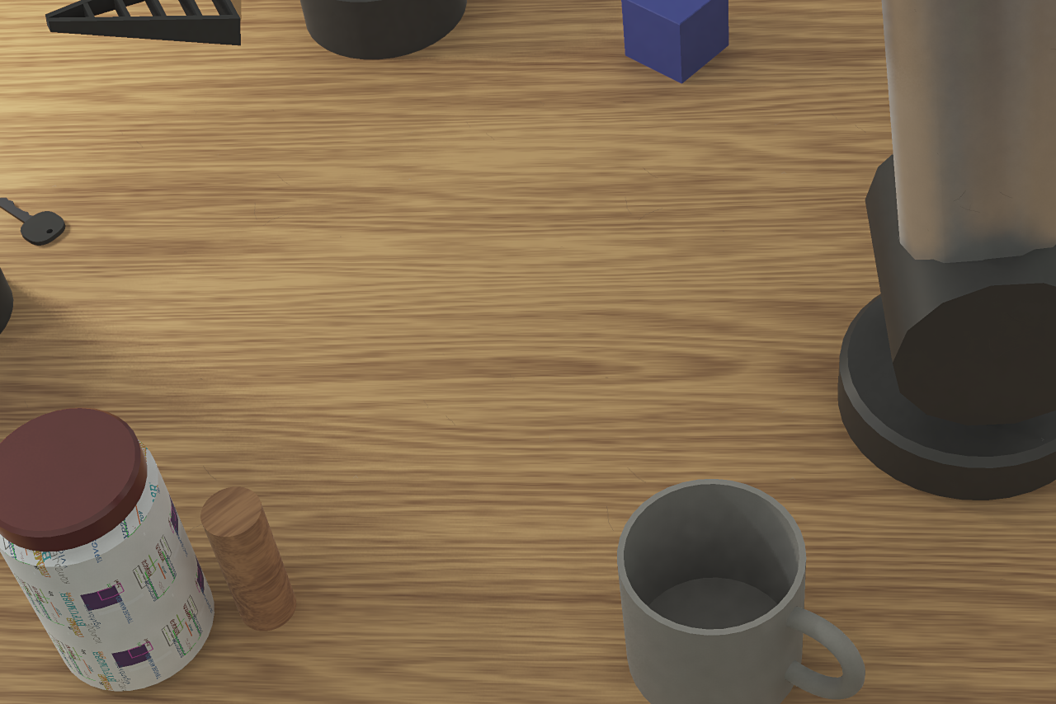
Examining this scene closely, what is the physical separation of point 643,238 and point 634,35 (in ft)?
0.544

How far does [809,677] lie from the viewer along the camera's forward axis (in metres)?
0.780

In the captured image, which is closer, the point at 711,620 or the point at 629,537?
the point at 629,537

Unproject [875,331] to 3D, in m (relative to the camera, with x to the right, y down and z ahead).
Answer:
(0.184, -0.011, 0.899)

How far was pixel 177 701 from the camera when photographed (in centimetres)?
83.3

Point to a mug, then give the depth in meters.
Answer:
(722,583), 0.842 meters

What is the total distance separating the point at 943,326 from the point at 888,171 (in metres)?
0.102

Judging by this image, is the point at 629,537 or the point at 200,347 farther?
the point at 200,347

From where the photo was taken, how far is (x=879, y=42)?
1.107 m

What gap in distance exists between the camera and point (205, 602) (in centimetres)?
84.3

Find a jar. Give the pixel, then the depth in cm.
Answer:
[101,549], 75.3 cm

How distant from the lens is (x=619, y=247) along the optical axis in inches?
39.66

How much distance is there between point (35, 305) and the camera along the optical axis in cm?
102.4

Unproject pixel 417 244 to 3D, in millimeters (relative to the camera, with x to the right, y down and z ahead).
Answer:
(-66, -65, 1026)

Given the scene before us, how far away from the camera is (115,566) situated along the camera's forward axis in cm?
76.3

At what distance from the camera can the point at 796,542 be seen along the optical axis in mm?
763

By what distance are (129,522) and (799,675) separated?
312 mm

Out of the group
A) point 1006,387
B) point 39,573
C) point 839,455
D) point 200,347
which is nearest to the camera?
point 39,573

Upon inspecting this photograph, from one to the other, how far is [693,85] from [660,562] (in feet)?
1.283
